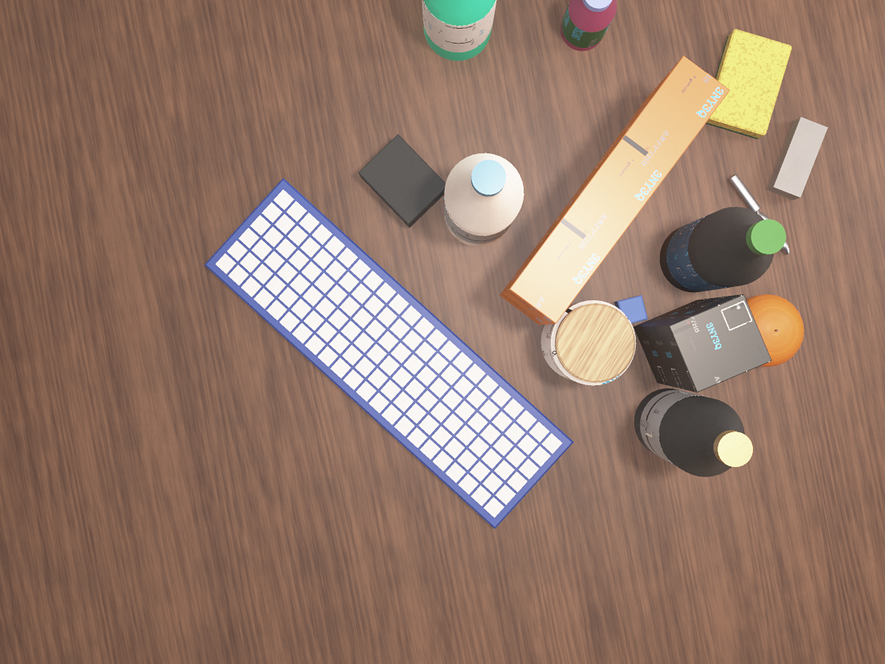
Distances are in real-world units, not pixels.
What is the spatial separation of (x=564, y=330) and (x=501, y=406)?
0.163 metres

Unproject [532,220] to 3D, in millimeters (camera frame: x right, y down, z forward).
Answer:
(100, -124, 1309)

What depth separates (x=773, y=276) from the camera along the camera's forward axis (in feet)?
4.294

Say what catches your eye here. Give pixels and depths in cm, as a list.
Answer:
- block (797, 158): 128.1 cm

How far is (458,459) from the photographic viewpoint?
129.2 centimetres

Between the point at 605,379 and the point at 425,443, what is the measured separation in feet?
0.771

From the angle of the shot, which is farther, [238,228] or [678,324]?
[238,228]

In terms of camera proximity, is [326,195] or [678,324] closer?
[678,324]

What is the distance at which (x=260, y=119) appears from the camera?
1.309m

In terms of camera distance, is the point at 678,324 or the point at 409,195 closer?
the point at 678,324

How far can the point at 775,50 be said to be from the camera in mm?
1279

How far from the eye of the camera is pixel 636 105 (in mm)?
1309

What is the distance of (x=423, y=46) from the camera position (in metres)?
1.309

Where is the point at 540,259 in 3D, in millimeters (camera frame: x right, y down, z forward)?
(93, -69, 1113)

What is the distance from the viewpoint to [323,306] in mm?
1292

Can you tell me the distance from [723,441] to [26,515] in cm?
77.5

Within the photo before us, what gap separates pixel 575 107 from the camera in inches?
51.53

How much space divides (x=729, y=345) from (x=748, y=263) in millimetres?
81
